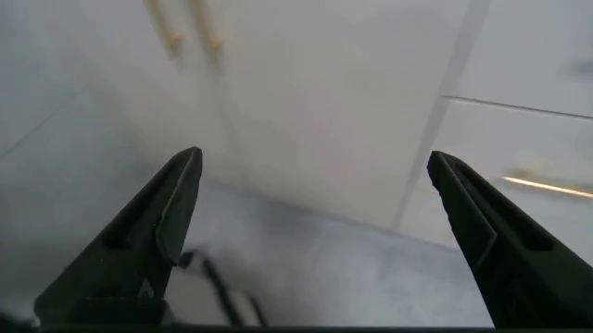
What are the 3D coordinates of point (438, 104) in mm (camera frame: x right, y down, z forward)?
(225, -96, 479)

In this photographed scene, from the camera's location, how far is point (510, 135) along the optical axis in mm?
489

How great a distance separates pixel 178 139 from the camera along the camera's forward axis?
843 millimetres

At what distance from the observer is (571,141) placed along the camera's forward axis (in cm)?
46.4

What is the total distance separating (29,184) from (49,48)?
0.336m

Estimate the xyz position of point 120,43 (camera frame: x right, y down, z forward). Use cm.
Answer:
(-34.3, -23.8, 59.3)

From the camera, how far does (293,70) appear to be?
0.516 meters

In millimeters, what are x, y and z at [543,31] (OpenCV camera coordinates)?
(291, -157, 357)

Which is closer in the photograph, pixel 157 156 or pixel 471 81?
pixel 471 81

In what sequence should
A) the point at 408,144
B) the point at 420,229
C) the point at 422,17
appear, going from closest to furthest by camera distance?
the point at 422,17 < the point at 408,144 < the point at 420,229

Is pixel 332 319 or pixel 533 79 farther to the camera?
pixel 332 319

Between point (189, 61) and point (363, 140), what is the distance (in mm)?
368

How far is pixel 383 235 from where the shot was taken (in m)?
0.871

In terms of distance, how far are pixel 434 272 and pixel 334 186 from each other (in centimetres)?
35.3

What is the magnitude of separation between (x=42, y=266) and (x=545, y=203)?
1.217 metres

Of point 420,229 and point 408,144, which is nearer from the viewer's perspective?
point 408,144

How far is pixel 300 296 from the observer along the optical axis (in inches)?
31.97

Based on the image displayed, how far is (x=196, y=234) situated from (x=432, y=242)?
691mm

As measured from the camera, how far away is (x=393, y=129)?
1.834 ft

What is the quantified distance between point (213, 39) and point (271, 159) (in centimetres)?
34.5

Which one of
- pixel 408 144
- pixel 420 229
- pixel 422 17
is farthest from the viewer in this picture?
pixel 420 229

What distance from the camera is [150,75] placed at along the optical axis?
644mm

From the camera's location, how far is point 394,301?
2.572 ft
